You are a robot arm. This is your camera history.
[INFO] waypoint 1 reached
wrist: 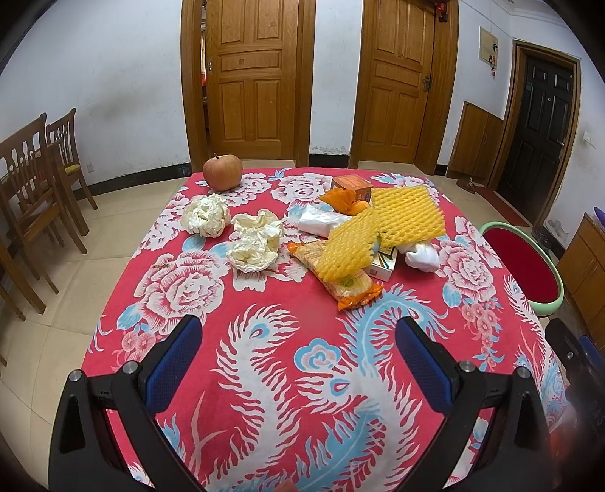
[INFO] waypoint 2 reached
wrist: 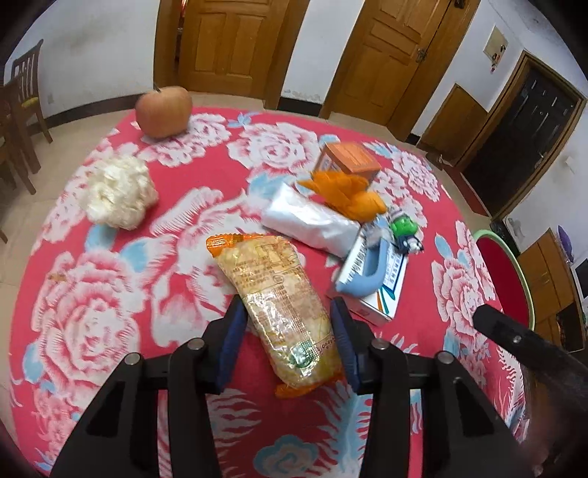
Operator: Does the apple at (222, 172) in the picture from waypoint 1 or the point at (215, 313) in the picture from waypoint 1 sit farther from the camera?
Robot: The apple at (222, 172) in the picture from waypoint 1
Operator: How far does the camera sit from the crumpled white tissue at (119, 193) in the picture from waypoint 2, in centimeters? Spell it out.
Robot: Twelve centimetres
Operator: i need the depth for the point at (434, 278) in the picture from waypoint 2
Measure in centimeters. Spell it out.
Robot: Twenty centimetres
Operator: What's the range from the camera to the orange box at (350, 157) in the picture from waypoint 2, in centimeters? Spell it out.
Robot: Twenty centimetres
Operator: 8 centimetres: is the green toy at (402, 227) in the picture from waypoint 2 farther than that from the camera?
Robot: Yes
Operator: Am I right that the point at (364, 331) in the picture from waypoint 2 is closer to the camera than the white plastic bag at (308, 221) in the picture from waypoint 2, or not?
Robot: Yes
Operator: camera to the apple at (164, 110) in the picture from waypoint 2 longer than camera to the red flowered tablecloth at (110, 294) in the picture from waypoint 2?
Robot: Yes
